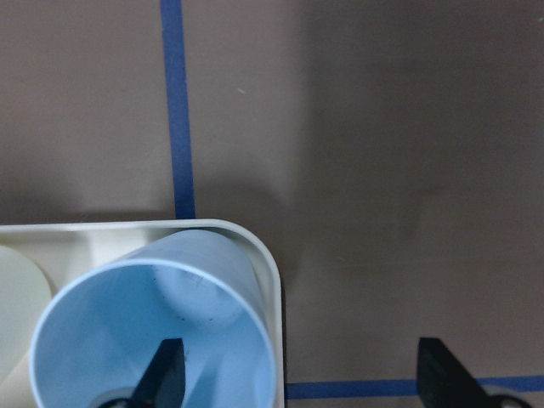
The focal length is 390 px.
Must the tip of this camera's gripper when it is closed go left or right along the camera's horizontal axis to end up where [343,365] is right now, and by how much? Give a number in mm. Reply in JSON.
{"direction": "right", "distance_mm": 26}

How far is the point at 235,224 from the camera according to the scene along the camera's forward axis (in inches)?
7.54

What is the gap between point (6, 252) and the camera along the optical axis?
7.28 inches

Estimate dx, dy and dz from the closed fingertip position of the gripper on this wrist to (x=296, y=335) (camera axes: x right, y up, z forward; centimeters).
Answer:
(-0.1, -1.2, 5.1)

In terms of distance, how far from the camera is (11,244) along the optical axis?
193 mm

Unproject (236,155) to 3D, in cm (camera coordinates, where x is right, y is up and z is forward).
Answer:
(-1.8, 2.5, 19.4)

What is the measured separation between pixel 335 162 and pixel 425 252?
0.07 m

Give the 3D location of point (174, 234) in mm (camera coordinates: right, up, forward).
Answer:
(-47, -14, 188)

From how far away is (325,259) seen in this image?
20.4 cm

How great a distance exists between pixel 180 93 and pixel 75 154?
0.06m

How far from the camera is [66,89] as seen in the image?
0.19m

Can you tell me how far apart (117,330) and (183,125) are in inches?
3.85

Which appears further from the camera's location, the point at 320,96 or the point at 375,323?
the point at 375,323

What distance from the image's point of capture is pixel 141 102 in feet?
0.62

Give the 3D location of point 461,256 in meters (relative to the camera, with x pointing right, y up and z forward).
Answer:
(0.097, -0.026, 0.204)

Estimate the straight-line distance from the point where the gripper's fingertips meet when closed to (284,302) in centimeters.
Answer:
4.9

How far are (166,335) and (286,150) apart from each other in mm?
109

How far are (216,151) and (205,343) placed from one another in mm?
95

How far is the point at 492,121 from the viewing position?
0.19 metres

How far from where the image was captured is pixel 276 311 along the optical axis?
0.657ft

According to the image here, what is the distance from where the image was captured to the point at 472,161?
196mm

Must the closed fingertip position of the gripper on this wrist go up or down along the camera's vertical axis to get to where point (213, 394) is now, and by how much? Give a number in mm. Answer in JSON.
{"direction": "down", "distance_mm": 20}

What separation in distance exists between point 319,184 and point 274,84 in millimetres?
53

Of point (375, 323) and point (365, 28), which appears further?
point (375, 323)
